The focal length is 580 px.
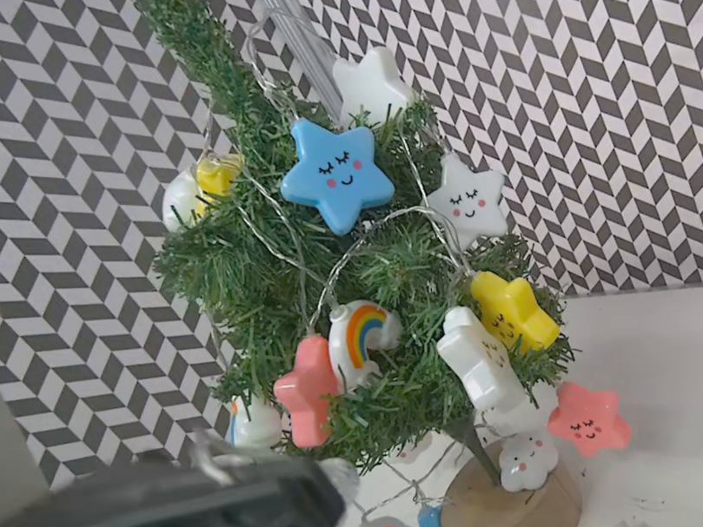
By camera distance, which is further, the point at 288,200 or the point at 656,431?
the point at 656,431

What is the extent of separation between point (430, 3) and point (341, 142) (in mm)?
431

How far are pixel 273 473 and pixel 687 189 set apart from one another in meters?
0.58

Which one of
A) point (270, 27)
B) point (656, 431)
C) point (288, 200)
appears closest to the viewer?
point (288, 200)

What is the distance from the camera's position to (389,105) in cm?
36.6

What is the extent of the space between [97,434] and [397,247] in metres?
0.59

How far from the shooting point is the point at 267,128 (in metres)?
0.37

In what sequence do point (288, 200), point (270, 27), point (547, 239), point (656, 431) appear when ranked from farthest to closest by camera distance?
point (270, 27) → point (547, 239) → point (656, 431) → point (288, 200)

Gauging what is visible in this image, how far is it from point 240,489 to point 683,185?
581 millimetres

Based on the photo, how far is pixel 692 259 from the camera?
59.2cm

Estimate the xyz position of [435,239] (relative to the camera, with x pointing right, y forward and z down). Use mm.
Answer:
(53, 355, -14)

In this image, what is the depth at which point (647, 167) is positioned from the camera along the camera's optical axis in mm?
581

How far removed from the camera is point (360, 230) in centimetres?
35.3

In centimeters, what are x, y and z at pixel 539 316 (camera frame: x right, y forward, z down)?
(11.4, 34.0, 3.0)

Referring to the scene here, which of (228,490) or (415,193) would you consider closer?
(228,490)

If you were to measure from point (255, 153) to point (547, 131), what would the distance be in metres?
0.41

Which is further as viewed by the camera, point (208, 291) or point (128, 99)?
point (128, 99)

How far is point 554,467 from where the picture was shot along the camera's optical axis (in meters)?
0.41

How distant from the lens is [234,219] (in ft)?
1.19

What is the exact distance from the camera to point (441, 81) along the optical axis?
0.75m

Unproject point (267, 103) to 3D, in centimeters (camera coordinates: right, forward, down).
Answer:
(-4.4, 37.2, -8.6)

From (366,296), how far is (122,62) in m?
0.61

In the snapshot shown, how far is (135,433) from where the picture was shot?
81.9cm
